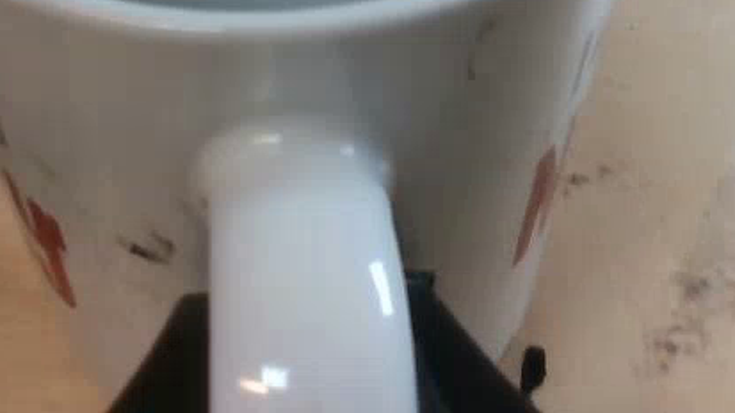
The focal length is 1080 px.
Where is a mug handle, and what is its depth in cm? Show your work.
Location: (314, 403)
Edges: (210, 330), (408, 321)
Apparent size = sqrt((408 - 210)**2 + (330 - 321)**2) = 198 px
Physical size ~ 1.6 cm
Distance = focal length * physical size / apparent size = 1080 * 1.6 / 198 = 8.7 cm
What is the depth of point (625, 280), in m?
0.199
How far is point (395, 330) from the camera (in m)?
0.088
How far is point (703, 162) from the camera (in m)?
0.213
